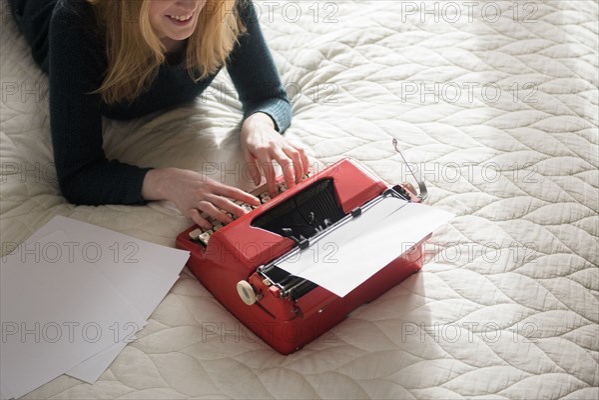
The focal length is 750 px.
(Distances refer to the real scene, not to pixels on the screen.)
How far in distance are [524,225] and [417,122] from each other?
1.00ft

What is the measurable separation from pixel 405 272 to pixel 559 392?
29cm

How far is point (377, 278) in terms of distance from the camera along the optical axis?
1165 mm

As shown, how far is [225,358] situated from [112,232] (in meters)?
0.33

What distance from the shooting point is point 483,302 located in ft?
3.90

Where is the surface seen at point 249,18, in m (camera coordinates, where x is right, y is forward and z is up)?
(-0.10, 1.50, 0.36)

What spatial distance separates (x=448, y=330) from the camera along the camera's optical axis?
3.78ft

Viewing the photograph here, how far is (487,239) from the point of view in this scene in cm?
127

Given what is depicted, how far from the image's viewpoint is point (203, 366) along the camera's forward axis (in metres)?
1.14

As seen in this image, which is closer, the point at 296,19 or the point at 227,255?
the point at 227,255

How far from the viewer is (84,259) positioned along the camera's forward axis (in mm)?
1284

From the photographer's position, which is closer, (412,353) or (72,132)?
(412,353)

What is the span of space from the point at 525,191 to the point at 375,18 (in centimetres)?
56

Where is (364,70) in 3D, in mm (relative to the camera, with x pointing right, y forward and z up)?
(137, 1578, 271)

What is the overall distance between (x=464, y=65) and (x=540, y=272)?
1.73 ft

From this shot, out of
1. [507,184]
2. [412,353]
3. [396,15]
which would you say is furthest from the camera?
[396,15]

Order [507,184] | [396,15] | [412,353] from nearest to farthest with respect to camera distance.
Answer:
1. [412,353]
2. [507,184]
3. [396,15]

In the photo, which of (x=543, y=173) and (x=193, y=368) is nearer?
(x=193, y=368)

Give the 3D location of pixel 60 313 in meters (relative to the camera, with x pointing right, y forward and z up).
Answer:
(-0.38, 1.21, -0.18)

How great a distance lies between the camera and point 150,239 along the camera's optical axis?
131 cm

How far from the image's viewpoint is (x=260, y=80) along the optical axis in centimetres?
152

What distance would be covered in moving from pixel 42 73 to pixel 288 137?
1.81ft

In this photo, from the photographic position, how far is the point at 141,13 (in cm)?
126
